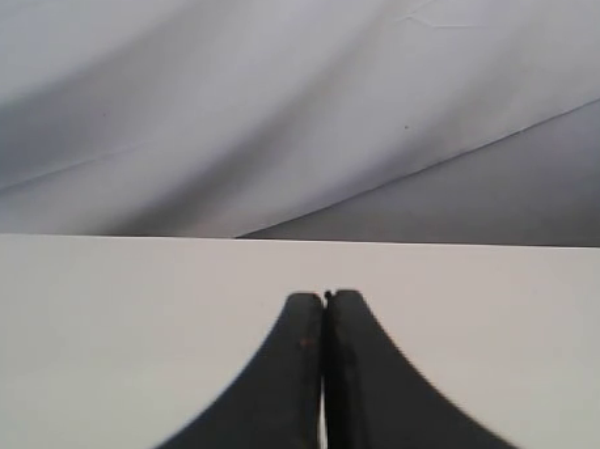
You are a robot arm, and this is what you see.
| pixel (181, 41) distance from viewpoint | 88.2 cm. |
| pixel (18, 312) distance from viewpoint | 57.7 cm. |
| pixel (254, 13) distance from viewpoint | 87.4 cm. |
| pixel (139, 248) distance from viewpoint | 70.0 cm. |
